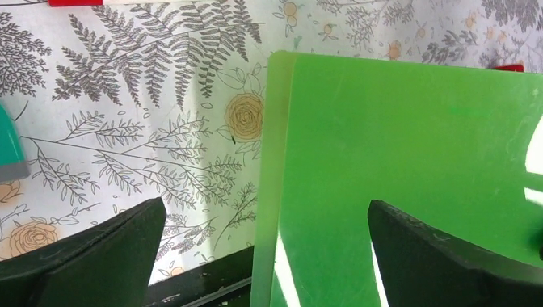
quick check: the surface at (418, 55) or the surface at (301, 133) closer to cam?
the surface at (301, 133)
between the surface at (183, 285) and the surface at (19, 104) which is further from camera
the surface at (183, 285)
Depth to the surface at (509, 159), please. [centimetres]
around 20.1 cm
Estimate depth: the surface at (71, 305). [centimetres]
around 7.9 cm
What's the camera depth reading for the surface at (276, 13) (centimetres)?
around 29.1 cm
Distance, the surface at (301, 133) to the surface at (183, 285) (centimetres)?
around 18.1 cm
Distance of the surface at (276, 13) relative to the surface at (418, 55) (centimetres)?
around 18.4 cm
